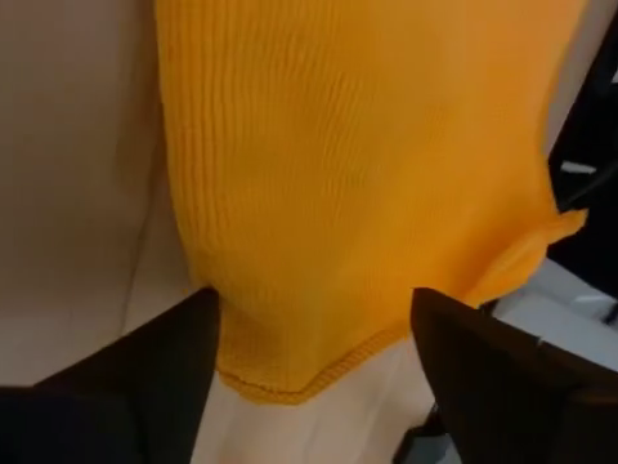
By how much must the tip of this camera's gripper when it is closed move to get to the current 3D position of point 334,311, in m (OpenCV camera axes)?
(0.004, 0.003, 0.011)

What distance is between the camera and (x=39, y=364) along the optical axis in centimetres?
9.2

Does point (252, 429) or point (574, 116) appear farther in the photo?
point (574, 116)

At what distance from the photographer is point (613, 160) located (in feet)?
0.70

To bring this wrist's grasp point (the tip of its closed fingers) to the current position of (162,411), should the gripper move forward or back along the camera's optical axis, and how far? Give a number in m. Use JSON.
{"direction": "back", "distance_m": 0.041}

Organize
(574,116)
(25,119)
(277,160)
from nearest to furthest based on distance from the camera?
(25,119), (277,160), (574,116)

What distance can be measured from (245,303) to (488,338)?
5.3cm

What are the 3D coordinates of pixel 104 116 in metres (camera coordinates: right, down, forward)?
(-0.041, -0.023, 0.081)

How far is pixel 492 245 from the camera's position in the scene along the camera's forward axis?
0.17 meters

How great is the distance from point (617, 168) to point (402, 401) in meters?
0.16

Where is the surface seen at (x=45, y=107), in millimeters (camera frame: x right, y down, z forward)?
(-49, -23, 75)

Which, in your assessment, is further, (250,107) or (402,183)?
(402,183)

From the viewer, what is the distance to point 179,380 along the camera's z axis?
77mm

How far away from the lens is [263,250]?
0.10 meters

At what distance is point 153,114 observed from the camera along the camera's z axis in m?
0.09

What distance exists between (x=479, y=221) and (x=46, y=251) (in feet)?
0.46

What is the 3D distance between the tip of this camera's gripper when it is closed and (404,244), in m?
0.04

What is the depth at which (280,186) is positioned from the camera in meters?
0.10

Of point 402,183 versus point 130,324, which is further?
point 402,183

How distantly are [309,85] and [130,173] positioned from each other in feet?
0.14

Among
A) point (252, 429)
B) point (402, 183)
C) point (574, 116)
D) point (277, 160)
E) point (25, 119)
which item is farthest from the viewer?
point (574, 116)

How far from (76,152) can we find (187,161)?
0.02m

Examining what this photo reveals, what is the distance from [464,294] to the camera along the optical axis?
164mm

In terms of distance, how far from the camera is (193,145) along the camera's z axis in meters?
0.08

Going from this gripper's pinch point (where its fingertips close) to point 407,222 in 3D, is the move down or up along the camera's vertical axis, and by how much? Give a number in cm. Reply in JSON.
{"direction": "up", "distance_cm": 2.3}

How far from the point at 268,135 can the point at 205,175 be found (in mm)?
16

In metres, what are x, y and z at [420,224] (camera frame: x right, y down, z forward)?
(0.037, -0.002, 0.140)
